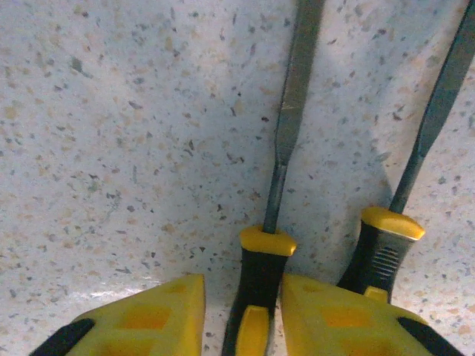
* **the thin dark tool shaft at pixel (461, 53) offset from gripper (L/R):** right: 6.3 centimetres
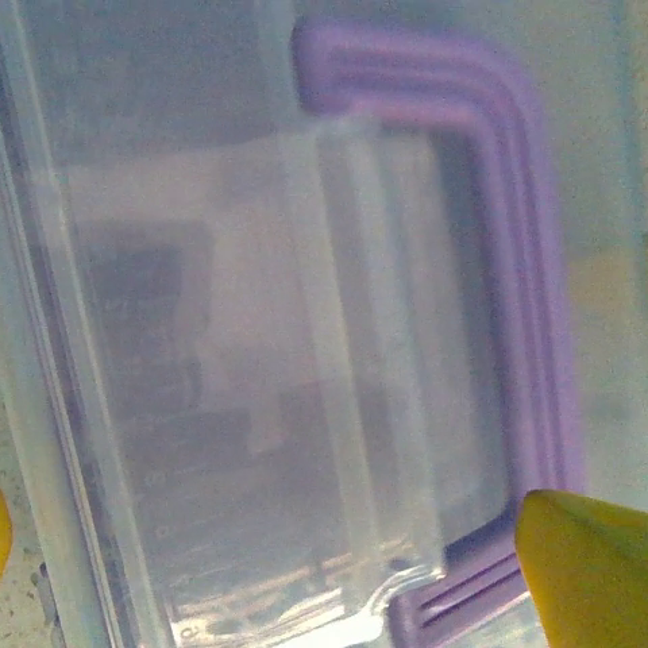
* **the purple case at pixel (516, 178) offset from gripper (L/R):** right: 12.1 centimetres
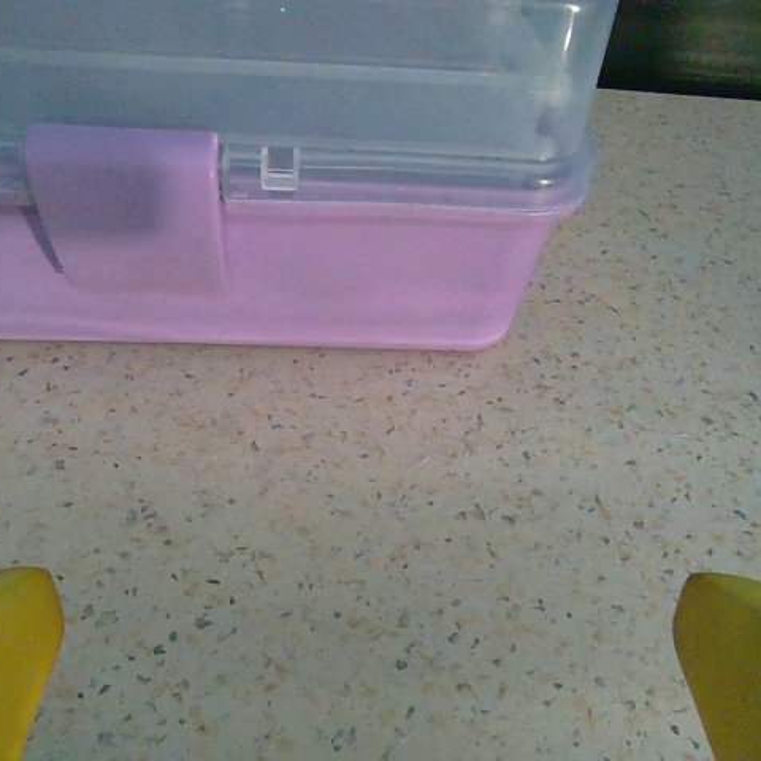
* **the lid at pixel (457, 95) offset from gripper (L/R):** right: 2.4 centimetres
